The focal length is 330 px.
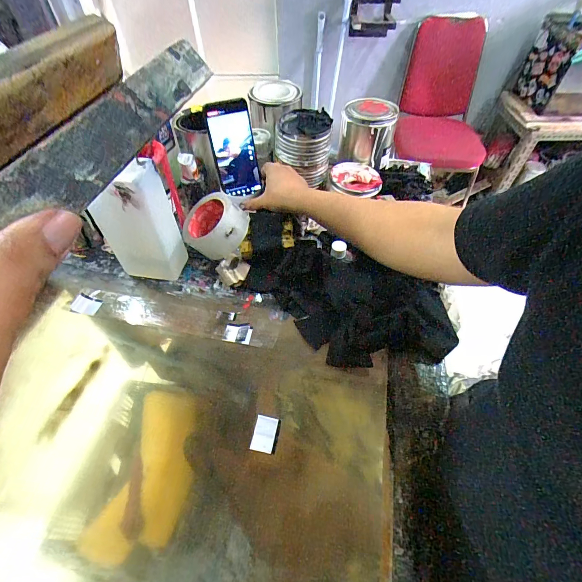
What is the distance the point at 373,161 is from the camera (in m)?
0.660

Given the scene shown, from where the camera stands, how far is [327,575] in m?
0.460

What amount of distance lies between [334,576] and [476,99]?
1.974 metres

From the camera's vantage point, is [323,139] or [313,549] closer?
[313,549]

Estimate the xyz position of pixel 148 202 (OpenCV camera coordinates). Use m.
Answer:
(-0.195, -0.121, 0.449)

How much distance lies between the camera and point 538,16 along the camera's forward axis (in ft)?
4.934

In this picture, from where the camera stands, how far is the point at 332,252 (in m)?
0.590

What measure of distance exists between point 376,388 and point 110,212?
48.2cm

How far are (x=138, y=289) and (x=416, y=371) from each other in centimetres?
45.6

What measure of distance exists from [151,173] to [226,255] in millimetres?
172

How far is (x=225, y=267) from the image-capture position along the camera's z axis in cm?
54.5

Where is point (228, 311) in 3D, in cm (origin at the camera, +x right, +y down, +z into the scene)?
(-10.0, 3.3, 52.2)

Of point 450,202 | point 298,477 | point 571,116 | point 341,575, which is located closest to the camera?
point 341,575

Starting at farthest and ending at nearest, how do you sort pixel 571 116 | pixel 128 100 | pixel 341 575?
pixel 571 116, pixel 341 575, pixel 128 100

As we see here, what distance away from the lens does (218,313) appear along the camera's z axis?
0.518m

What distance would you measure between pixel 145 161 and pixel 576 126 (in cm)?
194.0

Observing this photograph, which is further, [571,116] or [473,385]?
[571,116]

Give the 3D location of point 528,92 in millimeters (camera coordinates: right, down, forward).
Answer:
(1088, -912, 1504)

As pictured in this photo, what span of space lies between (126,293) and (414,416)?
1.556 feet

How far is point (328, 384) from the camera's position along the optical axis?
56.5 cm

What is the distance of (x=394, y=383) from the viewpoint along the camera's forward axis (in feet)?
1.479

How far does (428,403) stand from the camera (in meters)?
0.432
